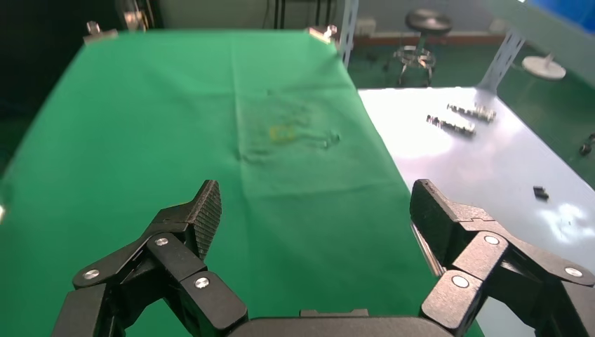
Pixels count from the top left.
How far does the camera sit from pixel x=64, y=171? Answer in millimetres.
I'd estimate 456 mm.
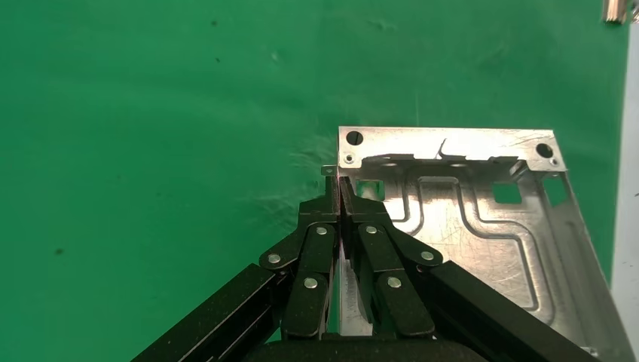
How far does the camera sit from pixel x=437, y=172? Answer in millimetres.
I'd estimate 168 mm.
